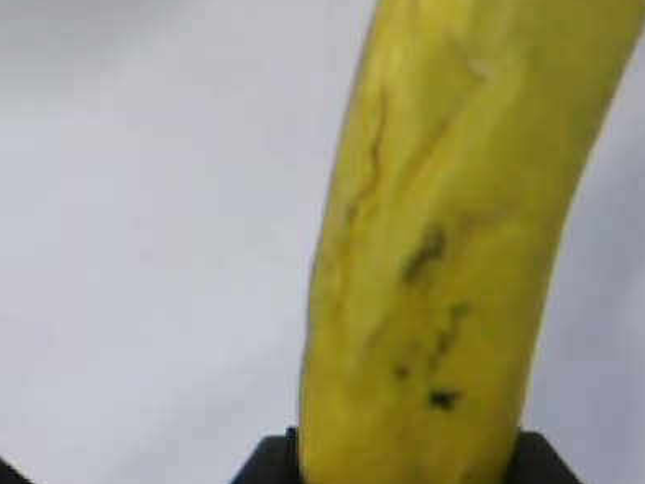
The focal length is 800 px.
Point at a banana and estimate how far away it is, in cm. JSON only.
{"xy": [494, 56], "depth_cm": 8.4}
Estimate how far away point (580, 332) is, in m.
0.340
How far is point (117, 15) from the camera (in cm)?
29.6
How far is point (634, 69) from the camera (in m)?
0.330
